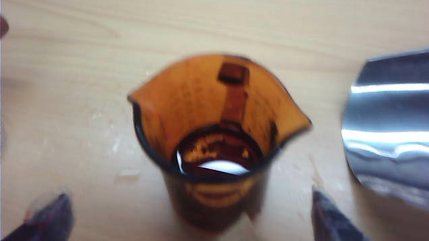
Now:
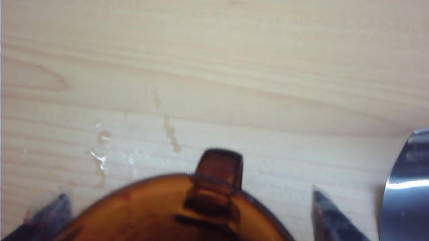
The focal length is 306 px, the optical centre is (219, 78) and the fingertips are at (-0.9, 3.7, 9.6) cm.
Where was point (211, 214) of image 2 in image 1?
[233, 82]
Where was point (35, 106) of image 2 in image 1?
[94, 48]
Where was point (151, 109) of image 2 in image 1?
[181, 52]
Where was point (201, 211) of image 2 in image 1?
[227, 80]
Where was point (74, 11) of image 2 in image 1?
out of view
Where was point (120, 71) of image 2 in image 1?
[155, 26]
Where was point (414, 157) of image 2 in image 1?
[369, 71]
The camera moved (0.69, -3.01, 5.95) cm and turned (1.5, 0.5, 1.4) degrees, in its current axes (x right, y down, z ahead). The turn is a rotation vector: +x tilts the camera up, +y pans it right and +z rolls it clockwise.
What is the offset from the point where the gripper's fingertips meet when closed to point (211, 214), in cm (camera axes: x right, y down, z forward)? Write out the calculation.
Match in image 1: (233, 82)
Lens distortion: small
Without the rotation = (233, 82) rotated by (-1.5, -0.5, -1.4) degrees = (231, 90)
Parallax in y = 90 - 214 = -124 px
Pixels from centre = 90 - 78 = 12 px
Depth = (focal length · move down - pixels from centre · move ahead) / parallax = (306 · (-3.01) - 12 · 5.95) / (-124) = (-921.06 - 71.4) / (-124) = -992.46 / (-124) = 8.0 cm
Right of the camera = (x - centre x) · depth / focal length = (211 - 219) · 8.0 / 306 = -0.2 cm
Down from the camera = (y - centre y) · depth / focal length = (214 - 78) · 8.0 / 306 = 3.6 cm
From the fingertips = (right, down, depth) - fingertips = (-0.2, 3.6, 8.0) - (-0.9, 3.7, 9.6) = (0.7, -0.1, -1.6) cm
Between the fingers? yes
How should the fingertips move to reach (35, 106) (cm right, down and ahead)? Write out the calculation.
Match in image 1: (94, 48)
Lens distortion: small
Without the rotation = (94, 48) rotated by (-1.5, -0.5, -1.4) degrees = (91, 59)
Parallax in x = 91 - 35 = 56 px
Pixels from centre = 91 - 219 = -128 px
Depth = (focal length · move right - pixels from centre · move ahead) / parallax = (306 · 0.69 - (-128) · 5.95) / 56 = (211.14 - (-761.6)) / 56 = 972.74 / 56 = 17.4 cm
Right of the camera = (x - centre x) · depth / focal length = (35 - 219) · 17.4 / 306 = -10.5 cm
Down from the camera = (y - centre y) · depth / focal length = (106 - 78) · 17.4 / 306 = 1.6 cm
From the fingertips = (right, down, depth) - fingertips = (-10.5, 1.6, 17.4) - (-0.9, 3.7, 9.6) = (-9.6, -2.1, 7.8) cm
Between the fingers? no
